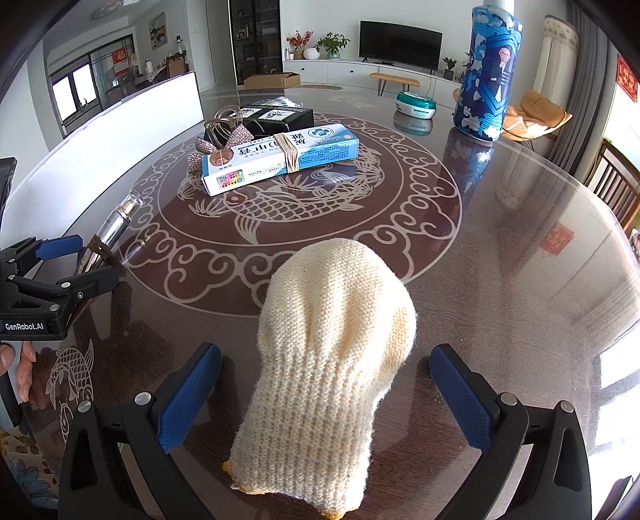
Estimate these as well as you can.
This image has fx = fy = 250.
In this picture, how far from the camera is the black box seen at (280, 116)?
A. 148.7 cm B. 42.0 cm C. 79.0 cm D. 22.3 cm
D. 22.3 cm

The small teal case seen at (416, 102) or the toothpaste box seen at (280, 156): which one is nearer the camera?
A. the toothpaste box B. the small teal case
A. the toothpaste box

depth of the cream knitted glove seen at (332, 360)
A. 5.1 cm B. 7.6 cm
B. 7.6 cm

The black box seen at (280, 116) from the small teal case seen at (416, 102), distance?
A. 48.5 cm B. 24.6 cm C. 95.6 cm
B. 24.6 cm

Give an estimate of the distance between pixel (148, 375) and the cream knitted glove seen at (332, 360).
A. 18.5 cm B. 10.9 cm C. 6.4 cm
B. 10.9 cm

Which of pixel (254, 298) or pixel (272, 439) is the shorter distance from the camera?
A. pixel (272, 439) B. pixel (254, 298)
A. pixel (272, 439)

Along the viewing direction, how far away is pixel (398, 400)?
A. 15.4 cm B. 10.1 cm
B. 10.1 cm

